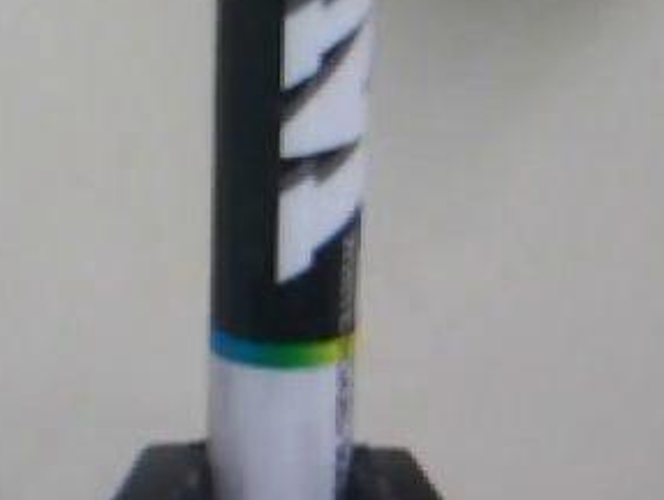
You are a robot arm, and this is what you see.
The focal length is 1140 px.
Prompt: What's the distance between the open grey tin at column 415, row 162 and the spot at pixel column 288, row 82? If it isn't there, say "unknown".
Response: unknown

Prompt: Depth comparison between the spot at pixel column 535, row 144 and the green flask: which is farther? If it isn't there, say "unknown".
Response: unknown

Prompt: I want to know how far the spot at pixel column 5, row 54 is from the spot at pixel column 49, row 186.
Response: about 3.1cm

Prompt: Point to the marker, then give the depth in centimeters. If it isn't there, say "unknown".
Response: column 283, row 188, 9.2cm

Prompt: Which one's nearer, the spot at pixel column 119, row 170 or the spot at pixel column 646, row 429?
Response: the spot at pixel column 646, row 429

